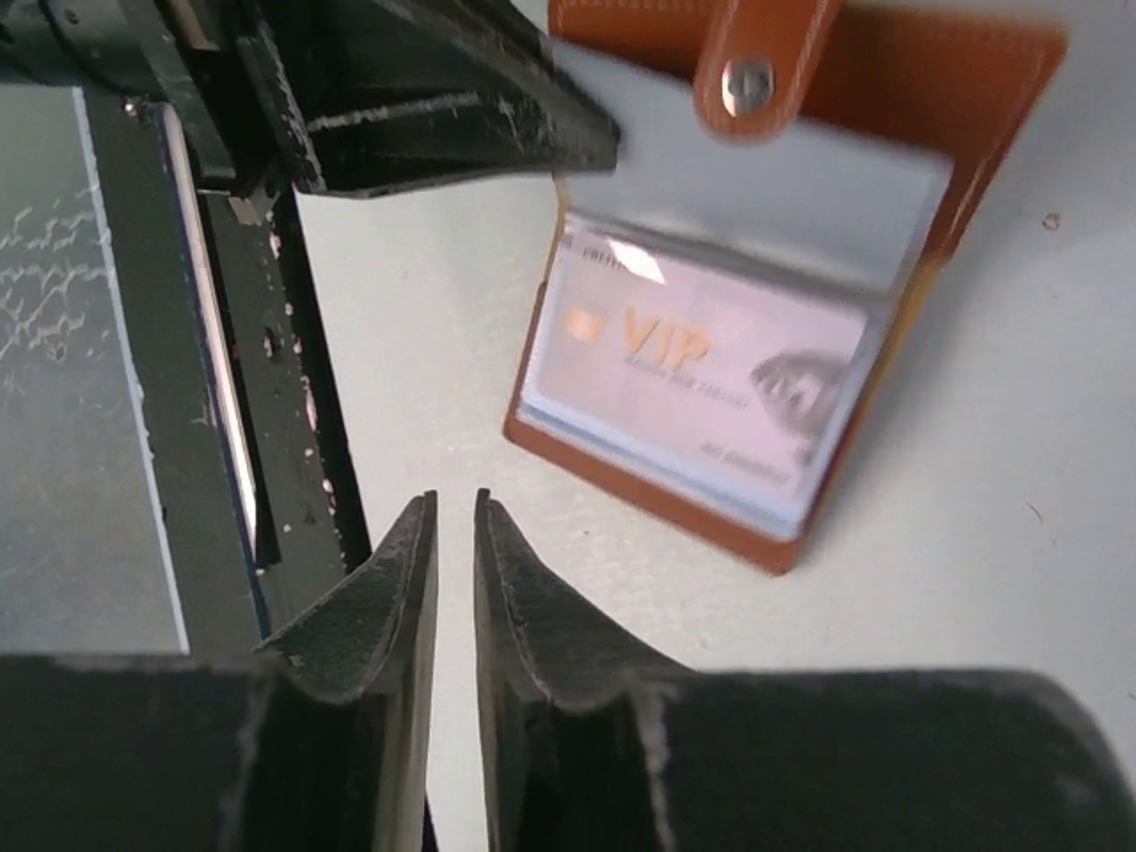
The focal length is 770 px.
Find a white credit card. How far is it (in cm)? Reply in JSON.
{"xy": [698, 364], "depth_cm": 21.7}
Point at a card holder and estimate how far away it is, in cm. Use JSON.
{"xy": [923, 80], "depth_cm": 17.3}
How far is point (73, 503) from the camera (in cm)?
44.9
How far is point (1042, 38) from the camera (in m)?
0.16
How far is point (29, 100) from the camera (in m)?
0.45
